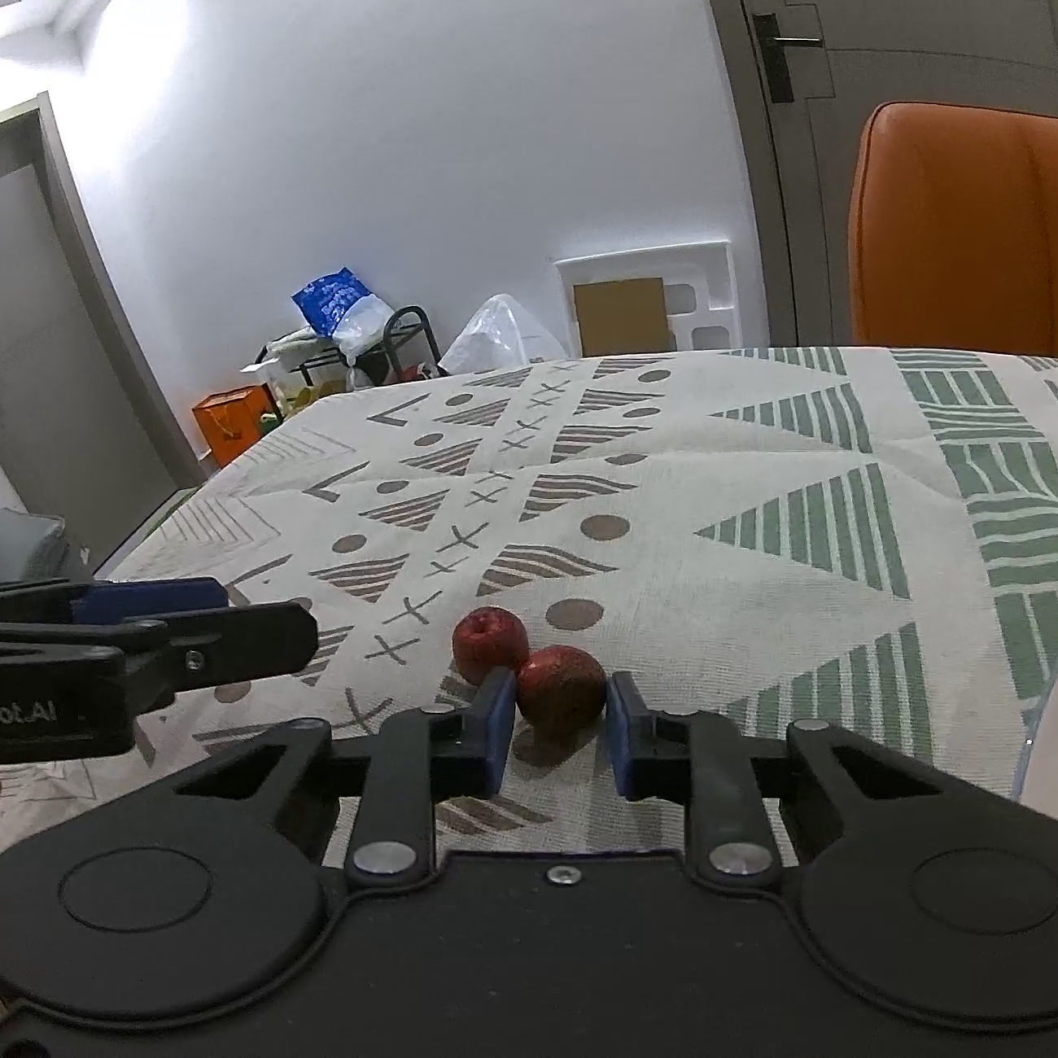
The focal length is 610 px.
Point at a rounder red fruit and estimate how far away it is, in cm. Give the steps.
Position in the image: (490, 637)
Opposite edges: (453, 656), (524, 628)
Size in pixels = sqrt((524 - 453)^2 + (656 - 628)^2) = 76 px
Physical size ≈ 2.4 cm
Distance from the camera = focal length * physical size / size in pixels = 610 * 2.4 / 76 = 19.3 cm
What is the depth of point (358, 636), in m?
0.22
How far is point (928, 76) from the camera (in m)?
0.89
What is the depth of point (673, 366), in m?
0.34
